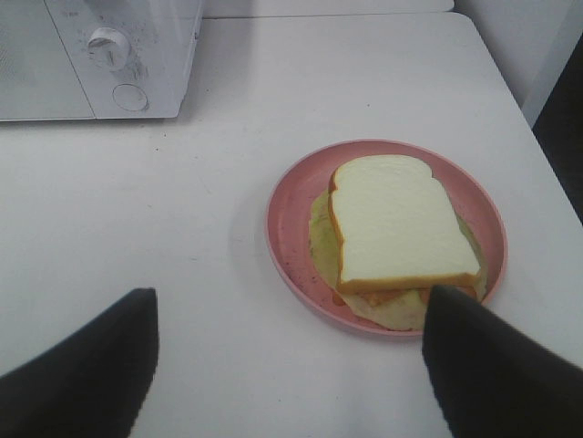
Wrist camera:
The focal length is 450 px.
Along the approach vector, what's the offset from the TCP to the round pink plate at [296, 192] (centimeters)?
Estimated 32.3 centimeters.

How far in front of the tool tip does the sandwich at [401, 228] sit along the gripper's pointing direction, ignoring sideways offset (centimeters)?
Close to 23.8 centimeters.

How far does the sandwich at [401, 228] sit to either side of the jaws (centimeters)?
9.5 centimeters to the right, roughly.

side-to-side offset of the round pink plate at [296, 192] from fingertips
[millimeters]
Something like 12 millimeters to the right.

